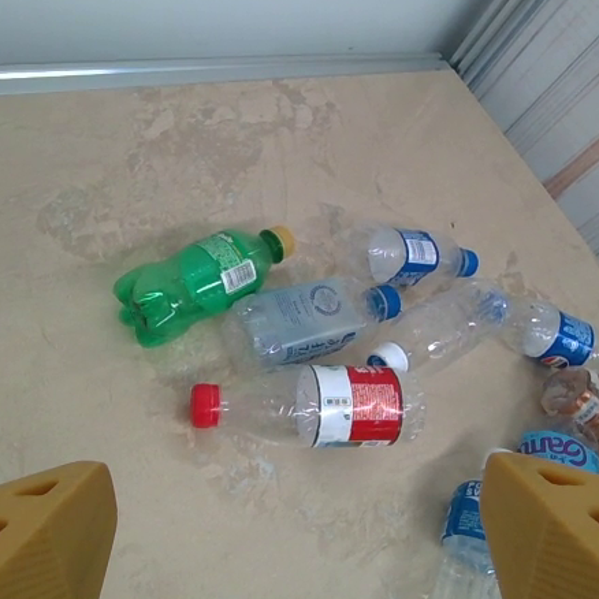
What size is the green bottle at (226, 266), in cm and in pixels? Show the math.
Physical size: about 16.1 cm
Edge pixels: (122, 319), (291, 235)
Size in the image = sqrt((291 - 122)^2 + (319 - 235)^2) = 189 px
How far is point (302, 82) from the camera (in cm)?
66.7
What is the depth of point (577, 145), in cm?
77.5
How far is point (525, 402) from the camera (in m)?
0.543
